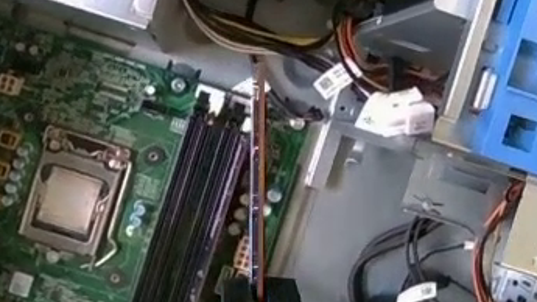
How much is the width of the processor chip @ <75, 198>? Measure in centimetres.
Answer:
around 5.0 centimetres
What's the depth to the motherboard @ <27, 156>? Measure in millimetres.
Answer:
around 353 millimetres
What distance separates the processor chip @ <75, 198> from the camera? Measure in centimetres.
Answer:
around 35.2 centimetres
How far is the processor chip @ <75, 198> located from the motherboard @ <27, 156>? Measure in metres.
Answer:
around 0.037 metres
